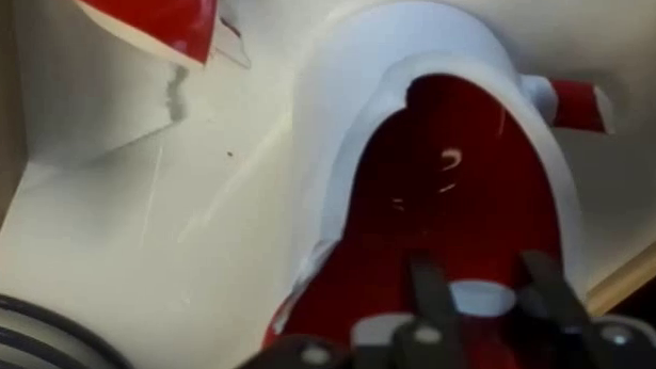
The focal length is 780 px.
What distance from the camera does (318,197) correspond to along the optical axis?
7.07 inches

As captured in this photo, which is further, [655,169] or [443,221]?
[655,169]

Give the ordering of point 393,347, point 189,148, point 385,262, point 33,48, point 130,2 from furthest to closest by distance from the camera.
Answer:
point 189,148 > point 33,48 > point 385,262 > point 130,2 > point 393,347

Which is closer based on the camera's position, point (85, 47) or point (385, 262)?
point (385, 262)

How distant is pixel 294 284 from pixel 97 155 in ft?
0.430

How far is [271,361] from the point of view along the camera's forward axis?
118 millimetres

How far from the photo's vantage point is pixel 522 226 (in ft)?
0.722

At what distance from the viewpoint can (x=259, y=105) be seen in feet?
0.848

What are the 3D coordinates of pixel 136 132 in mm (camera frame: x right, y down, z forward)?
(-64, -17, 263)

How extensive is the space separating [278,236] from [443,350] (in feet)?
0.591

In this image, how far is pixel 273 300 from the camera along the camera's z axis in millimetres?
321

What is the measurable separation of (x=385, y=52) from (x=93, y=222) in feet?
0.447

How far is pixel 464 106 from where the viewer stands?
0.238m

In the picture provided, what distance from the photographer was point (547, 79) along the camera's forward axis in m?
0.238

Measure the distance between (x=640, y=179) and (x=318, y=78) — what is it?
0.433 feet

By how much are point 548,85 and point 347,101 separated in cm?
7.0

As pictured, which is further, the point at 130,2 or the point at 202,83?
the point at 202,83

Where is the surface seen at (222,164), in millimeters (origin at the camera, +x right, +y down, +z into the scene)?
(-37, -7, 275)

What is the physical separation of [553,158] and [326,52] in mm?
74

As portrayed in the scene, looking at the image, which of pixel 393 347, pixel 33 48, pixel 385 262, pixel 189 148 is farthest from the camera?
pixel 189 148

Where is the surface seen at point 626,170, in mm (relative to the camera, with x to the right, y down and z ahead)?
(108, -5, 283)

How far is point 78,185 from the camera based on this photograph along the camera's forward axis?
0.278 m

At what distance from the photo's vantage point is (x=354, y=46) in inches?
8.88
